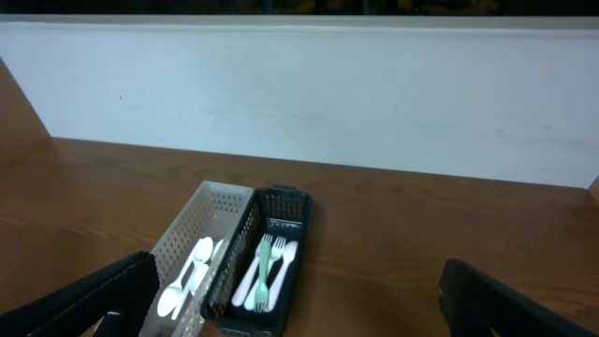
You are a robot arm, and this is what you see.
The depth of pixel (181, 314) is five hundred thirty-one millimetres.
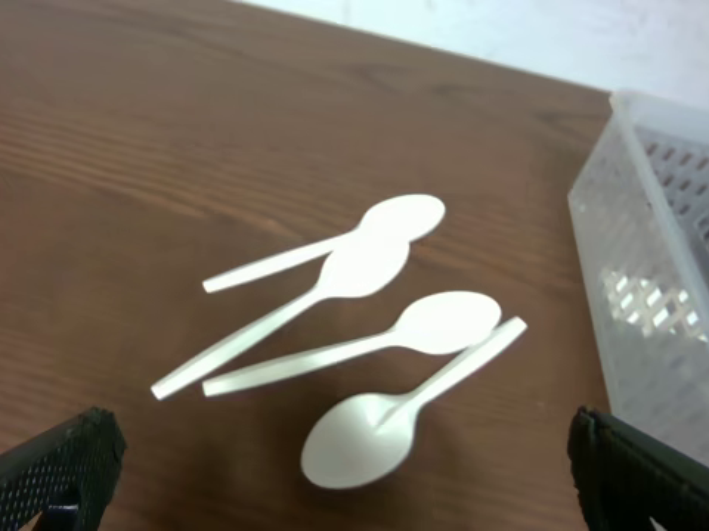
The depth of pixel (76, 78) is three hundred eighty-one millimetres.
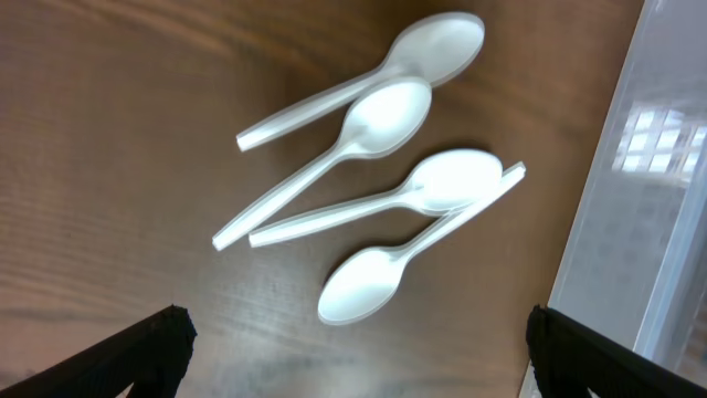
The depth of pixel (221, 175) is two hundred thirty-one millimetres.
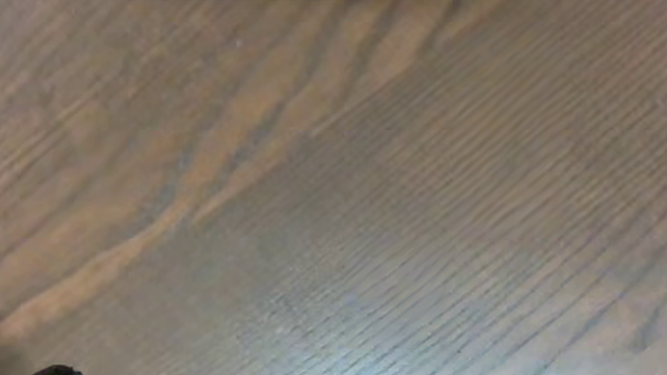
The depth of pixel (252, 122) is two hundred eighty millimetres.
